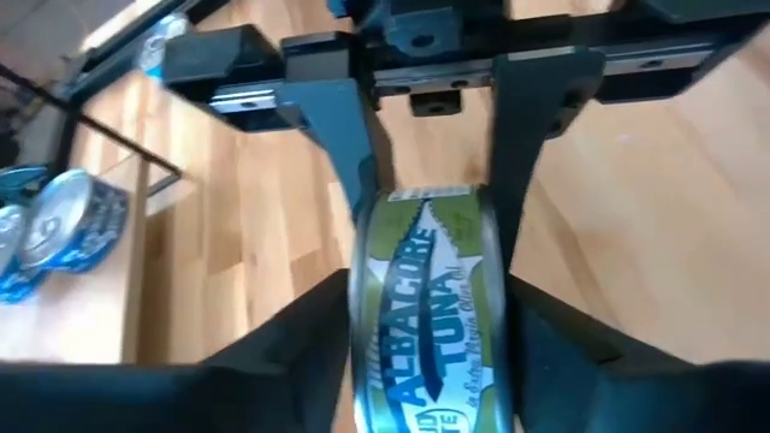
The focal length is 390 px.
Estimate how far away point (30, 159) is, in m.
0.505
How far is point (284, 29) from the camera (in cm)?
41.9
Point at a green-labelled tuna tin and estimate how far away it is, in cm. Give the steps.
Location: (431, 386)
Opposite edges: (351, 315), (504, 308)
Span in the image = √((504 − 351)² + (315 − 308)²) = 153 px
Physical span ≈ 3.4 cm
Depth = focal length × physical span ÷ span in the image = 390 × 3.4 ÷ 153 = 8.7 cm
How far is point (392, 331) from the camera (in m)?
0.086
